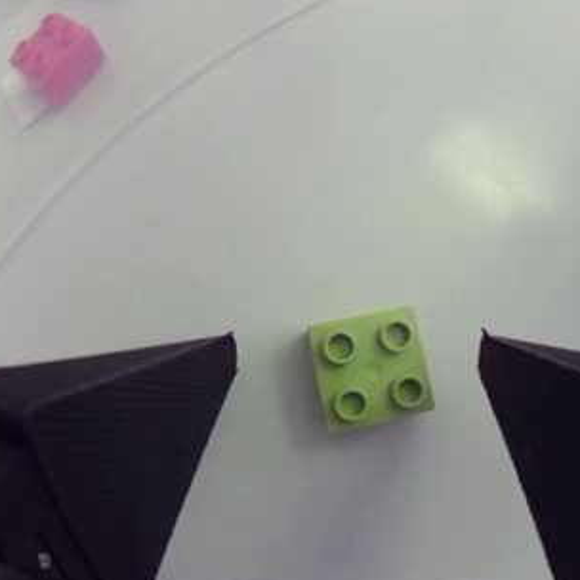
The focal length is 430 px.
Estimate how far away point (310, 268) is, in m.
0.14
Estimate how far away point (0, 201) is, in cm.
13.4
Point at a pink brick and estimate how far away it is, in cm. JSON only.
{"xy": [56, 54], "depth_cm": 13.3}
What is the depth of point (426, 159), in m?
0.16
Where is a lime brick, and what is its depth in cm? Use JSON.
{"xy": [372, 367], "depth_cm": 11.6}
